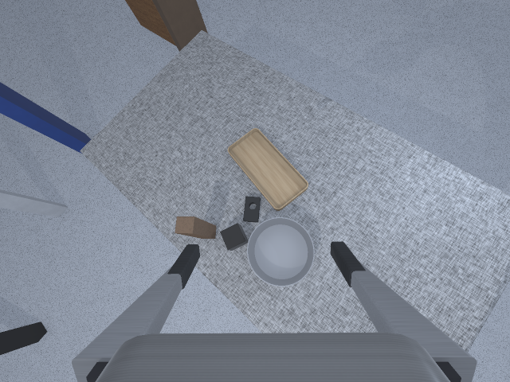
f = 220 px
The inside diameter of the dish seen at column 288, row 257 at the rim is 0.14 metres.
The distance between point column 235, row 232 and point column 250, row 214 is 0.06 metres.
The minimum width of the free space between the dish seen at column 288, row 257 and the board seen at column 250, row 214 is 0.02 metres.
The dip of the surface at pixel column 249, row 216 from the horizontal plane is 1°.
